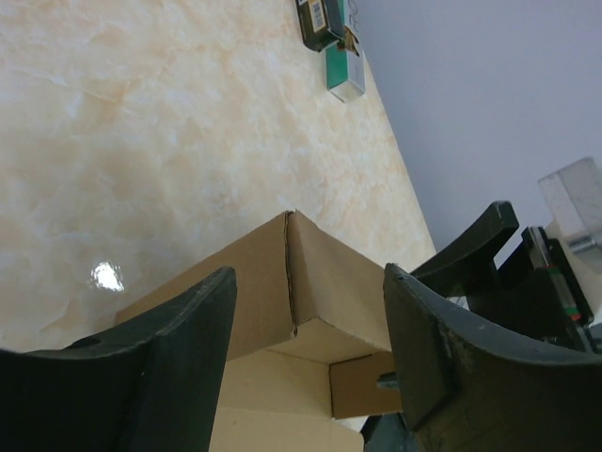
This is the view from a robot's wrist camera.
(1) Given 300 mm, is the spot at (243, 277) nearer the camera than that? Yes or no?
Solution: yes
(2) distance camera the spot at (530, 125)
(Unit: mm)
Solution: 656
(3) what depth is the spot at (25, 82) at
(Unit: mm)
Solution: 262
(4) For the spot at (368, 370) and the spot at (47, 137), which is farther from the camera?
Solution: spot at (368, 370)
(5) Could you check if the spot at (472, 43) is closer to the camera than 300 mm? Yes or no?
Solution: no
